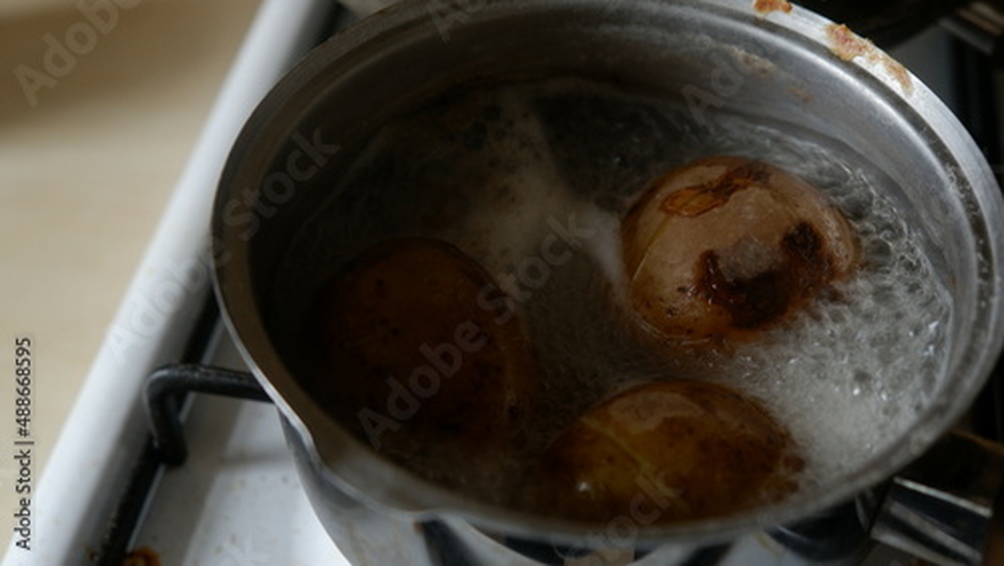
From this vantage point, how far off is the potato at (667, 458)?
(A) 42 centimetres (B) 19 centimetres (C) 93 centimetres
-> A
